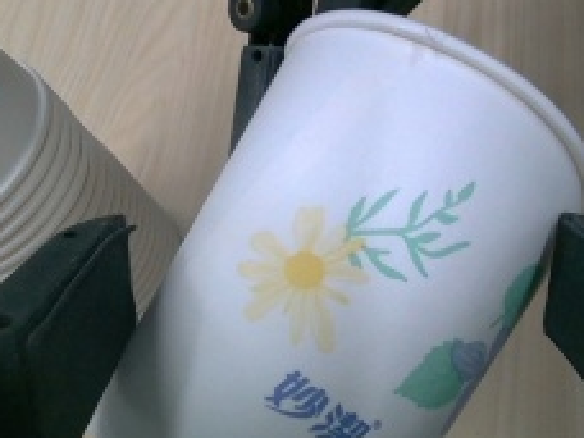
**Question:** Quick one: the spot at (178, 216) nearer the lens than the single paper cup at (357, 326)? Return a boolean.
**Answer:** false

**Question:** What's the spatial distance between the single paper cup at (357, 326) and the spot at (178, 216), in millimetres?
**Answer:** about 198mm

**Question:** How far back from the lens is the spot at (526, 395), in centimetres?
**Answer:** about 19.2cm

